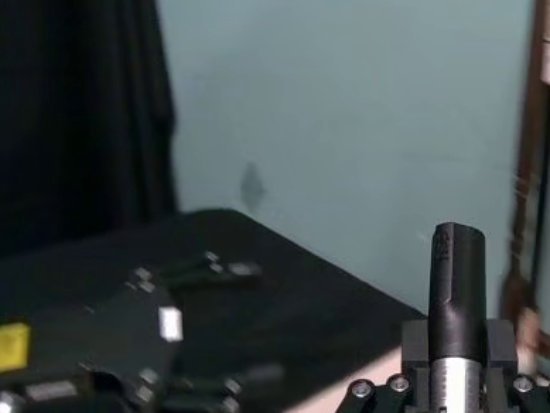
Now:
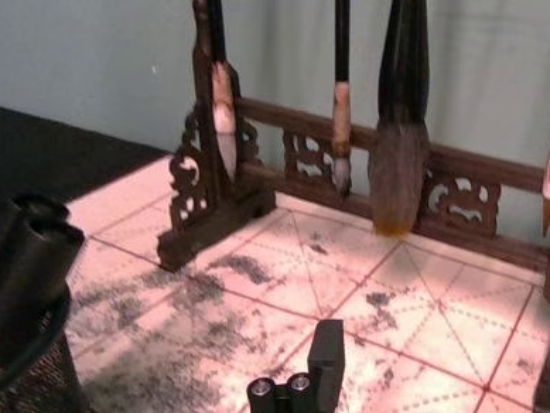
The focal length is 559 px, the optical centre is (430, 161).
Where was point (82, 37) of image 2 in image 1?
[371, 200]
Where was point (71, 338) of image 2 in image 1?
out of view
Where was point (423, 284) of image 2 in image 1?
out of view
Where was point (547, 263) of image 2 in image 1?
out of view
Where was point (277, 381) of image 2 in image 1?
out of view
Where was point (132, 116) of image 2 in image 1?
[402, 276]
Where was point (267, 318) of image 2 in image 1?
out of view
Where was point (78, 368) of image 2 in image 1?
out of view
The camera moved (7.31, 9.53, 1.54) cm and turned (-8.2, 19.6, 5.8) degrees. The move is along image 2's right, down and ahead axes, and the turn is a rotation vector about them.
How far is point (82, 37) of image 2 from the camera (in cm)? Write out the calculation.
In image 1: (371, 200)
Lens distortion: small
Without the rotation = (371, 200) rotated by (8.2, -19.6, -5.8) degrees = (163, 136)
Parallax in y = 136 - 37 = 99 px
Pixels from centre = 136 - 161 = -25 px
Depth = (focal length * move down - pixels from centre * move ahead) / parallax = (559 * 9.53 - (-25) * 1.54) / 99 = (5327.27 - (-38.5)) / 99 = 5365.77 / 99 = 54.2 cm
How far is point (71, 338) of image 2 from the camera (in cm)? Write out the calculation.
In image 1: out of view, so can't triangulate
Estimated depth ~ 30.0 cm
